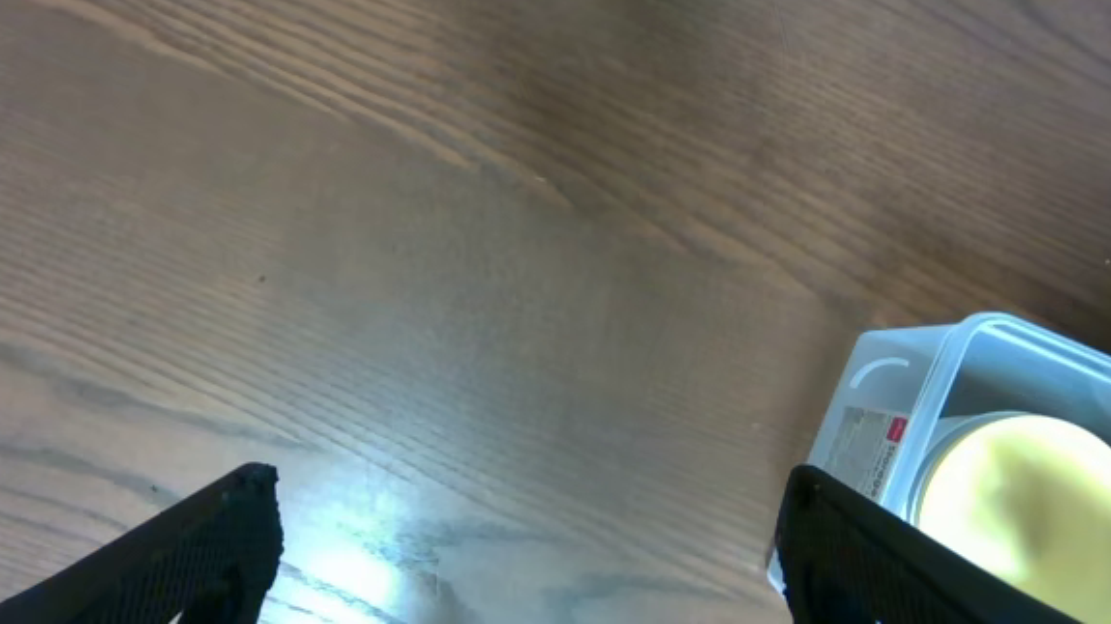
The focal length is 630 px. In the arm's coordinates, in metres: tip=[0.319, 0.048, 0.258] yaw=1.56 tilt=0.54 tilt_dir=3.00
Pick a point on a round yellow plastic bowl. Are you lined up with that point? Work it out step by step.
Round yellow plastic bowl: pixel (1028, 489)
Where the gripper would land: (478, 373)
Offset right in the picture ≈ 0.278 m
Offset up in the picture ≈ -0.052 m
Picture right, in the arm's axes = (cos(yaw), sin(yaw)) = (cos(1.56), sin(1.56)) = (0.011, 1.000)
Picture up, in the arm's axes = (-sin(yaw), cos(yaw)) = (-1.000, 0.011)
Move = offset right × picture right + offset up × picture up = 0.278 × (0.011, 1.000) + (-0.052) × (-1.000, 0.011) = (0.055, 0.277) m
Goal = tip + move = (0.319, 0.048) + (0.055, 0.277) = (0.374, 0.325) m
Length of the move = √(0.055² + 0.277²) = 0.282 m
Lined up (within 0.02 m)? 0.282 ≥ 0.02, so no
